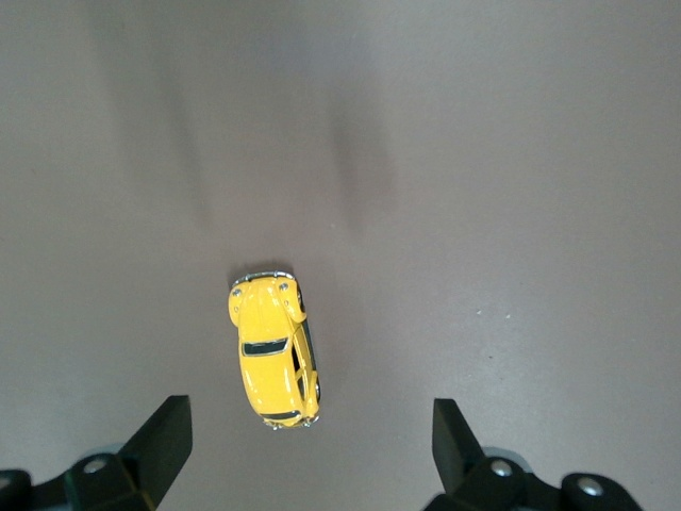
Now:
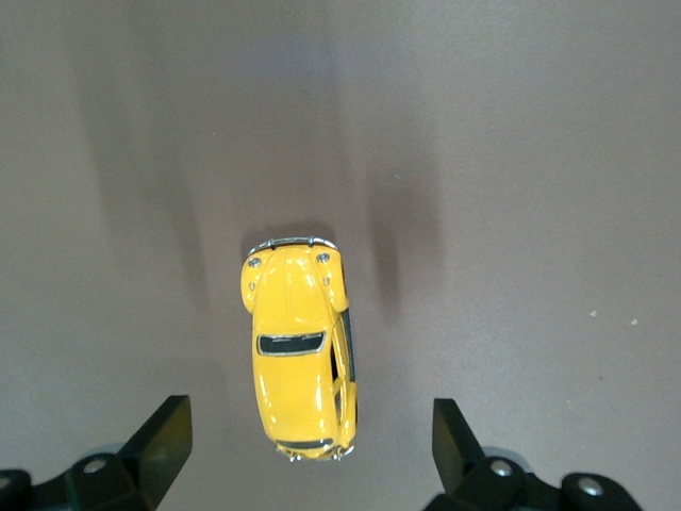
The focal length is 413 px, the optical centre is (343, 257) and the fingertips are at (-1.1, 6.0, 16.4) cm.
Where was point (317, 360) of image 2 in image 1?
[283, 357]
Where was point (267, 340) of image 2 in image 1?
[249, 345]
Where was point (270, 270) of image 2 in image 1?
[248, 297]
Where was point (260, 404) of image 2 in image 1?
[247, 390]
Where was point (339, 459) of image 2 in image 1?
[309, 426]
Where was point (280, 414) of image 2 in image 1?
[263, 397]
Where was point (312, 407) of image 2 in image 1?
[283, 390]
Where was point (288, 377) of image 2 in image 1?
[265, 370]
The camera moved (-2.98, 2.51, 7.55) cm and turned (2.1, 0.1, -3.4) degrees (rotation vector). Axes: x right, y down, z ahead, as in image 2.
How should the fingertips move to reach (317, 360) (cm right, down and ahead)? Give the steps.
Same point in image 1: (283, 357)
Lens distortion: small
With the camera's turn undone = (283, 357) rotated by (-2.1, -0.1, 3.4) degrees = (275, 369)
Shift in x = 275 - 317 = -42 px
Pixels from centre = 275 - 343 = -68 px
Depth = (focal length * move right - pixels from centre * move ahead) / shift = (413 * (-2.98) - (-68) * 7.55) / (-42) = (-1230.74 - (-513.4)) / (-42) = -717.34 / (-42) = 17.1 cm
Right of the camera = (x - centre x) * depth / focal length = (317 - 343) * 17.1 / 413 = -1.1 cm
Down from the camera = (y - centre y) * depth / focal length = (360 - 257) * 17.1 / 413 = 4.3 cm
Offset = (right, down, depth) - fingertips = (-1.1, 4.3, 17.1) - (-1.1, 6.0, 16.4) = (0.0, -1.7, 0.7) cm
Is that point where the fingertips would close? maybe
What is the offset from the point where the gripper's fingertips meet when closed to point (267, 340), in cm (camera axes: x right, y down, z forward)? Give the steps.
Same point in image 1: (249, 345)
Lens distortion: small
With the camera's turn undone = (249, 345) rotated by (-2.1, -0.1, 3.4) degrees = (242, 355)
Shift in x = 242 - 267 = -25 px
Pixels from centre = 242 - 343 = -101 px
Depth = (focal length * move right - pixels from centre * move ahead) / shift = (413 * (-2.98) - (-101) * 7.55) / (-25) = (-1230.74 - (-762.55)) / (-25) = -468.19 / (-25) = 18.7 cm
Right of the camera = (x - centre x) * depth / focal length = (267 - 343) * 18.7 / 413 = -3.4 cm
Down from the camera = (y - centre y) * depth / focal length = (340 - 257) * 18.7 / 413 = 3.8 cm
Offset = (right, down, depth) - fingertips = (-3.4, 3.8, 18.7) - (-1.1, 6.0, 16.4) = (-2.3, -2.2, 2.3) cm
Is that point where the fingertips would close? no
